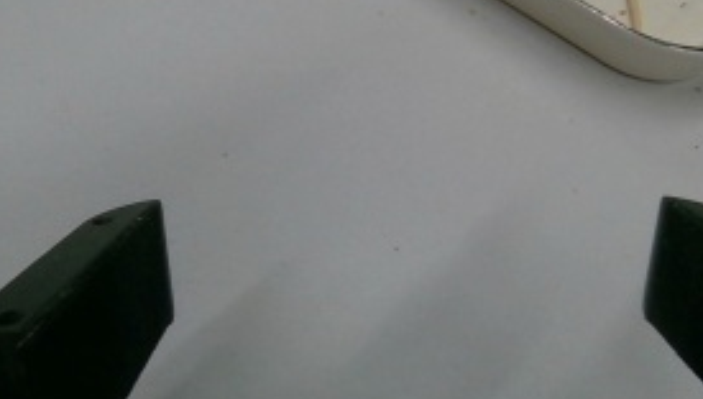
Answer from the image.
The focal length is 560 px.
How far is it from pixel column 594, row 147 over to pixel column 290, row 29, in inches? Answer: 3.8
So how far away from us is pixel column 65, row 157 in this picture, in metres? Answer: 0.142
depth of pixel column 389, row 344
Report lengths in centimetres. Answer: 12.1
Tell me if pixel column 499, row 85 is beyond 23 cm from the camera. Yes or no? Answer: no
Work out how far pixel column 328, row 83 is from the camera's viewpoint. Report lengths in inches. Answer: 6.3
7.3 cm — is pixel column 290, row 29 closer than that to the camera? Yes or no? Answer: no
